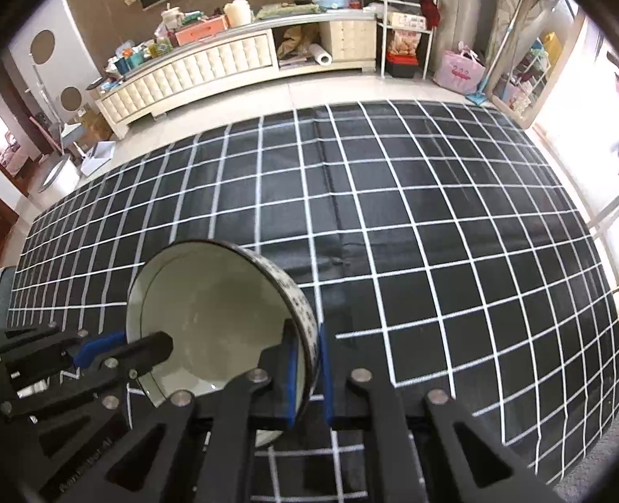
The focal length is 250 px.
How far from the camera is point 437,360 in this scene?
176 millimetres

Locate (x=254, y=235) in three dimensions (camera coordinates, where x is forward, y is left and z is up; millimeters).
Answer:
(246, 55, 16)

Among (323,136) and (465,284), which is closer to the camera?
(465,284)

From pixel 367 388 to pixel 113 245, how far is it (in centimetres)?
34.8

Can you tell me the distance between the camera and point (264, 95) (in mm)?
1181

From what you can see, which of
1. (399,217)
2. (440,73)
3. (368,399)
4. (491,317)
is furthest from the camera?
(440,73)

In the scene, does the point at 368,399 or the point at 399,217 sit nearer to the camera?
the point at 368,399

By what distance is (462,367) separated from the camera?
16.9 centimetres

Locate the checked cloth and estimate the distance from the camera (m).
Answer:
(430,229), 0.232 m

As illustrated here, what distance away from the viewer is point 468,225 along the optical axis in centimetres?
23.0

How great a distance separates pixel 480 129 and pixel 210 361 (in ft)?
1.540

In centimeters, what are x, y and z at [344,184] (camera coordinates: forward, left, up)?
(26.7, -3.8, 7.4)

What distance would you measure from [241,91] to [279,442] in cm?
159.7

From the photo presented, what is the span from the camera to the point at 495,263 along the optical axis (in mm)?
208

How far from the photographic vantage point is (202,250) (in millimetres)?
125

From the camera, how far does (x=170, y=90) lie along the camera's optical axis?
1.088 metres

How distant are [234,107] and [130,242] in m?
1.188

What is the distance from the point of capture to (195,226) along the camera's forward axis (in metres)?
0.259
